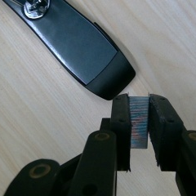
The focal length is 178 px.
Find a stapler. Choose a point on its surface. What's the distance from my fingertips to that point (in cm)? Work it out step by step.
Where the fingertips would meet: pixel (136, 108), depth ~ 11.2 cm
Stapler: pixel (74, 45), depth ~ 16.2 cm
Forward = object depth - fingertip depth = 16.2 - 11.2 = 5.0 cm
Right of the fingertips ~ -5.4 cm
Down from the fingertips ~ -5.5 cm
Total distance = sqrt(forward**2 + right**2 + down**2) = sqrt(5.0**2 + (-5.4)**2 + (-5.5)**2) = 9.2 cm
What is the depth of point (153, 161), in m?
0.19
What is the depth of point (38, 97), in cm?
18.8
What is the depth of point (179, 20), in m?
0.17
